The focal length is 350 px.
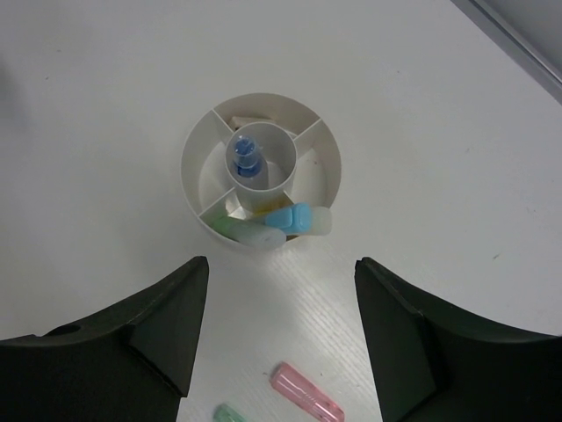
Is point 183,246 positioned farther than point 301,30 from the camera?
No

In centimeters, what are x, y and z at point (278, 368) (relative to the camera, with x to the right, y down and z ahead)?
(-0.9, 16.2, 36.4)

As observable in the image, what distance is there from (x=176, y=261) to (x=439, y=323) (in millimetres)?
342

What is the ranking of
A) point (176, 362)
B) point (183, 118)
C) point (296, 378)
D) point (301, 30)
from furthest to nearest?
point (301, 30)
point (183, 118)
point (296, 378)
point (176, 362)

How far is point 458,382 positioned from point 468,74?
0.483 m

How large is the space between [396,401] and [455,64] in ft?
1.537

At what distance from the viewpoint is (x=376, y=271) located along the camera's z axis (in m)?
0.124

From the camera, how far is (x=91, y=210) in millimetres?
387

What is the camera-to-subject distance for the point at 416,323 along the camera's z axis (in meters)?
0.082

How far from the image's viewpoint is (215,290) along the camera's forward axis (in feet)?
1.235

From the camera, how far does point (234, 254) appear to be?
0.385 metres

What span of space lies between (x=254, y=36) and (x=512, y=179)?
369 mm

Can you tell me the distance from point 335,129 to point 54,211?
1.107ft

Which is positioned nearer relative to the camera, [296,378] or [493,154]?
[296,378]

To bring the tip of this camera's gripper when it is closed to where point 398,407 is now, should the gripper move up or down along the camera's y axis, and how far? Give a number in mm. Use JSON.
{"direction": "down", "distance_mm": 33}

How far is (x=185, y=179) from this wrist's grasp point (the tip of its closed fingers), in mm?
200

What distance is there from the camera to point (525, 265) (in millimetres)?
398

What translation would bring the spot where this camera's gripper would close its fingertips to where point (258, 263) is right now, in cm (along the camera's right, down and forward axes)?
(-2.9, 3.2, 23.6)

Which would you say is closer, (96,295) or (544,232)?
(96,295)

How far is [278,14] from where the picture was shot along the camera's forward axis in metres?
0.449

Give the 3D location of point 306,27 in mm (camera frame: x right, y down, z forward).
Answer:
(25, -244, 447)

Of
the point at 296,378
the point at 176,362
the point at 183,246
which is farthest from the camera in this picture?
the point at 183,246

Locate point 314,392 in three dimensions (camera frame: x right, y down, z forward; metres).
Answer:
(0.028, 0.184, 0.357)

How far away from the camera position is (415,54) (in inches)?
17.60

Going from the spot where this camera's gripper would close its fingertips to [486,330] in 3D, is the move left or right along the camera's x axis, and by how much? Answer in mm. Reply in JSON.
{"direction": "right", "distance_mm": 45}

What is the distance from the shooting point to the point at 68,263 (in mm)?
374

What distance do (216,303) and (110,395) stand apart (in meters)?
0.316
